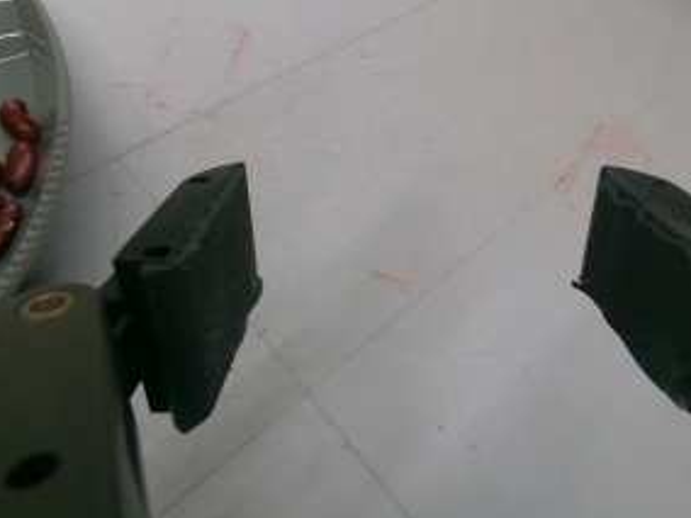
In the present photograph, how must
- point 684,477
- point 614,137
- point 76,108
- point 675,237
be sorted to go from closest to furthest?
1. point 675,237
2. point 684,477
3. point 76,108
4. point 614,137

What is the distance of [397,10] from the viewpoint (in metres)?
0.21

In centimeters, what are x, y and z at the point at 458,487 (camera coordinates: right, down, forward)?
(3.0, 5.9, 13.5)

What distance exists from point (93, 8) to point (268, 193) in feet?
0.31

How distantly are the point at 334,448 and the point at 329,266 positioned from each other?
51 mm

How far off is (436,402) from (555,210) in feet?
0.27

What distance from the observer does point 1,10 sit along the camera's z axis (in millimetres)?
182

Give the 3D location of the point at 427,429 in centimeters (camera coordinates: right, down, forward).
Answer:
(2.2, 4.6, 14.1)

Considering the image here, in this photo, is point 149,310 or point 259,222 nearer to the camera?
point 149,310

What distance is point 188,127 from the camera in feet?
0.56

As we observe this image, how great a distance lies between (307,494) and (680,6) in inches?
10.68

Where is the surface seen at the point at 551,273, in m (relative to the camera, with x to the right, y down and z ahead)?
(0.067, 0.005, 0.166)

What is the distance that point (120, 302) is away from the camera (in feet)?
0.27

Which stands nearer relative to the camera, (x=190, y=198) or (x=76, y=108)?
(x=190, y=198)

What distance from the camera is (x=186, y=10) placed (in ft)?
0.64

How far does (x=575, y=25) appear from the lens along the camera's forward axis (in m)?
0.22

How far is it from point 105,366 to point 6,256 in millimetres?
100

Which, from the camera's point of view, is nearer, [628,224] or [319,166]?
[628,224]

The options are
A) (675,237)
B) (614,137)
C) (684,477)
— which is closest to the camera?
(675,237)

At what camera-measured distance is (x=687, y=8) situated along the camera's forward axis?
0.24 meters

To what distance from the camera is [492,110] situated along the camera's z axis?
0.19m

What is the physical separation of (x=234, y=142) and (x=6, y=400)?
0.402ft

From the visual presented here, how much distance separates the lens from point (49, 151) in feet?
0.52
